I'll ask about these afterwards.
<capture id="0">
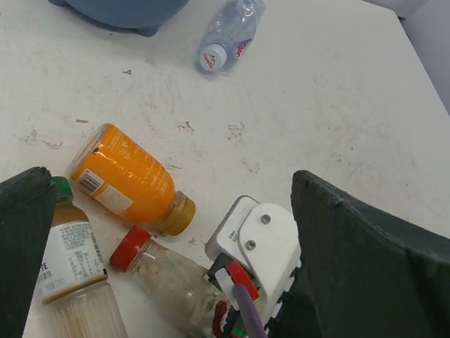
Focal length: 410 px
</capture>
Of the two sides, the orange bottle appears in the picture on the left.
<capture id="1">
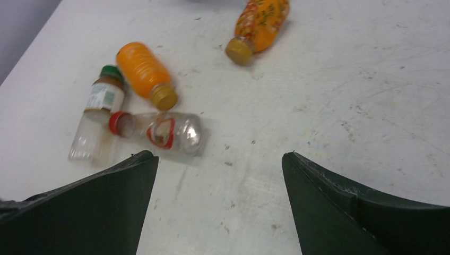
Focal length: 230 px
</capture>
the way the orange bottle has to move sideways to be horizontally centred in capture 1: right.
